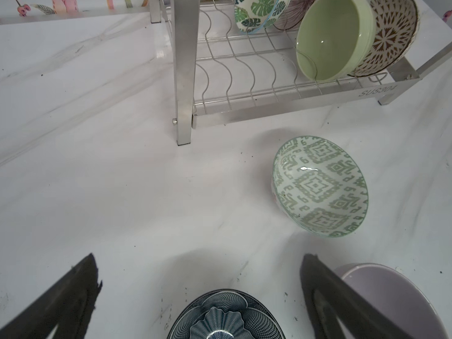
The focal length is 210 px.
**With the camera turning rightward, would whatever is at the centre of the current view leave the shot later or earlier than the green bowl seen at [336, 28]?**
earlier

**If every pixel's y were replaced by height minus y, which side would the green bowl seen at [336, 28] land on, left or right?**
right

